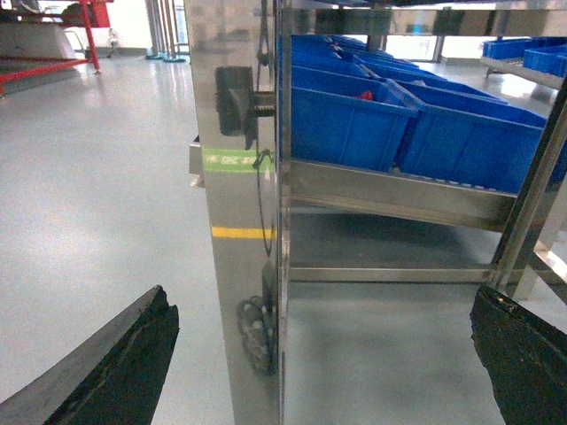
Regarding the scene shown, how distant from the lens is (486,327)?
0.309 feet

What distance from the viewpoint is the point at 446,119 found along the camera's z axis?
817 mm

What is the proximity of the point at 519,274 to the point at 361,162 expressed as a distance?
1.499 feet

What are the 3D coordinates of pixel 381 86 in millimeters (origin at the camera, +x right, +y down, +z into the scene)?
(271, -403, 1058)

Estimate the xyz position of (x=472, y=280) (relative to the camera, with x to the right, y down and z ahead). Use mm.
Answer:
(483, 156, 942)

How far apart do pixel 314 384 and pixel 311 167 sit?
18.15 inches

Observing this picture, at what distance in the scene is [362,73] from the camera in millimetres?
1290

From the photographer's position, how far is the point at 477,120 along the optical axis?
81.5 centimetres

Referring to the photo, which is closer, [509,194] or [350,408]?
[350,408]

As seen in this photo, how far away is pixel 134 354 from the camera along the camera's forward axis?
78 millimetres

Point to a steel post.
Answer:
(238, 176)

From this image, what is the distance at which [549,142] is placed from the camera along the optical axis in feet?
2.405

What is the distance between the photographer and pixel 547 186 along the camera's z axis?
2.419 ft

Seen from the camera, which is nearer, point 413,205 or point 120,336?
point 120,336

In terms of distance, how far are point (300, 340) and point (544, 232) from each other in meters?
0.580

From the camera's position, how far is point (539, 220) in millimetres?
764
